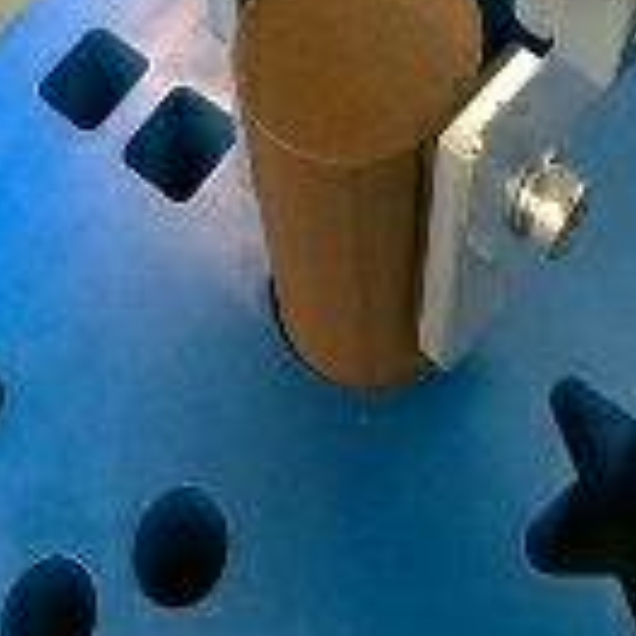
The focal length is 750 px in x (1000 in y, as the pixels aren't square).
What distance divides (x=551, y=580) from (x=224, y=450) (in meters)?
0.065

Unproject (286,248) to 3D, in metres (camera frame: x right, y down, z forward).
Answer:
(-0.005, -0.009, 0.130)

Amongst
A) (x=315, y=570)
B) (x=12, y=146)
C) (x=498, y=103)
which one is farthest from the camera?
(x=12, y=146)

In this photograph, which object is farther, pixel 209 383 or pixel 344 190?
pixel 209 383

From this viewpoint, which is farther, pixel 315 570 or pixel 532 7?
pixel 315 570

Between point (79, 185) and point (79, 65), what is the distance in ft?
0.127

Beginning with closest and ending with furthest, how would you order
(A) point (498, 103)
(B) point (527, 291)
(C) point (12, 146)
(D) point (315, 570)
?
(A) point (498, 103), (D) point (315, 570), (B) point (527, 291), (C) point (12, 146)

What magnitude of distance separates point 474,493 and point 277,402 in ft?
0.137

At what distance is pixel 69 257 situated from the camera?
0.574 feet

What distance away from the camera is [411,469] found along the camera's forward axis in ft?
0.473

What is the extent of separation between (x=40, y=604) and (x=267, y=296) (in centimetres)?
6.6

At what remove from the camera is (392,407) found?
0.493 ft

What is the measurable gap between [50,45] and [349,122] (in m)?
0.128

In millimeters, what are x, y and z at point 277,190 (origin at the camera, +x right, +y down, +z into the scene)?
(-6, -15, 120)

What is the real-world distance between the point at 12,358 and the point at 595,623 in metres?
0.125

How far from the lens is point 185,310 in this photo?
0.542 feet

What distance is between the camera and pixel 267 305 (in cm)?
16.4

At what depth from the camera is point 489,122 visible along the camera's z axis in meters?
0.107

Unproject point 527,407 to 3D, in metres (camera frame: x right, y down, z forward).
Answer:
(0.041, 0.013, 0.148)

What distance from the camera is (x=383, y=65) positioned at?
116 millimetres

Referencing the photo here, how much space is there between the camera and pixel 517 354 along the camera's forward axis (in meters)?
0.153

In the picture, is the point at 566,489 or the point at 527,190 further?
the point at 566,489

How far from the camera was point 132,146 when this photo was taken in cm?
19.0
